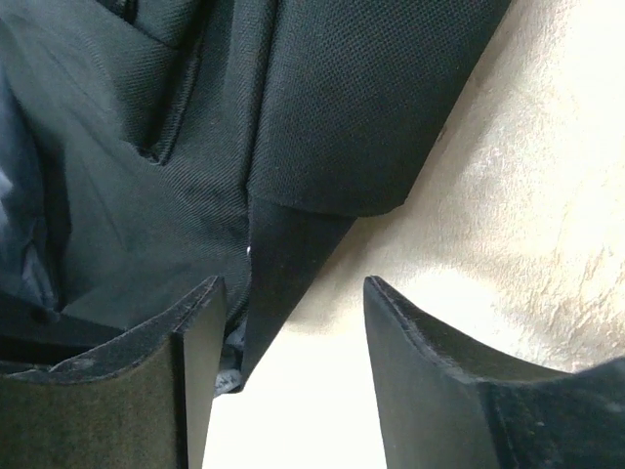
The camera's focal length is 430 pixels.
> camera to the spot at 615,120 distance pls
Reply in plain English.
About 4.8 in.
> Is the distance from the camera to the spot at 587,83 smaller than the distance from the camera to the spot at 270,291? (yes/no)
Yes
> Find which of the spot at 464,423 and the spot at 212,292 lies farther from the camera. Reply in plain English.
The spot at 212,292 is deeper.
> Could you tell me how far apart the spot at 483,80 and the spot at 212,292 really are? Reply in plain English.
About 4.4 in.
> Estimate the true distance between the spot at 464,423 and the spot at 587,83. Reply in plain English.
I get 4.4 in.
> distance the spot at 270,291 and the spot at 615,120
Reply in plain English.
~4.8 in
> How far does the spot at 483,80 lie from the point of view of this shot? Reply in plain English.
That's 5.6 in.
